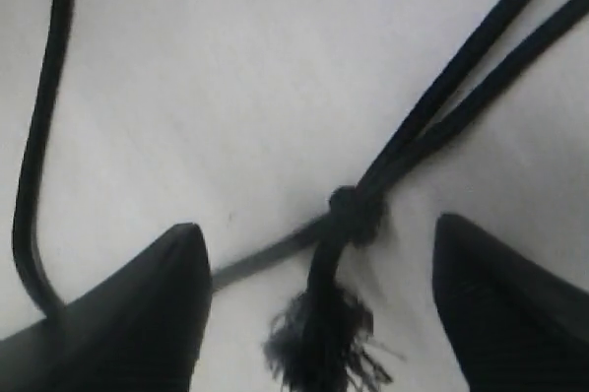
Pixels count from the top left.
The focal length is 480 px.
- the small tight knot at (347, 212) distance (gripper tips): 4.4 centimeters
